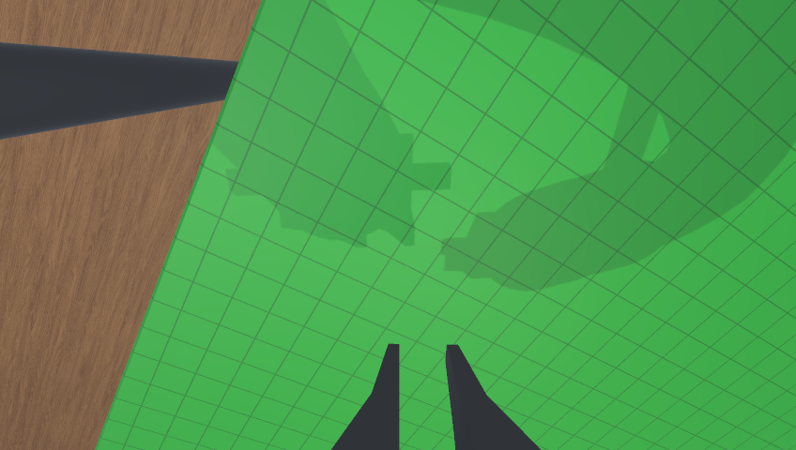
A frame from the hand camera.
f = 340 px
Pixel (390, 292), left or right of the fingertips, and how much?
Left by 1.4 centimeters.
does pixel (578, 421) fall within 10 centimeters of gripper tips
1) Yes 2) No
2) No
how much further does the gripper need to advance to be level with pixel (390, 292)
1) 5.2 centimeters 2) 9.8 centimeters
1) 5.2 centimeters
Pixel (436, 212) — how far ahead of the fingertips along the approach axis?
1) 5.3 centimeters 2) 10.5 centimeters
1) 5.3 centimeters
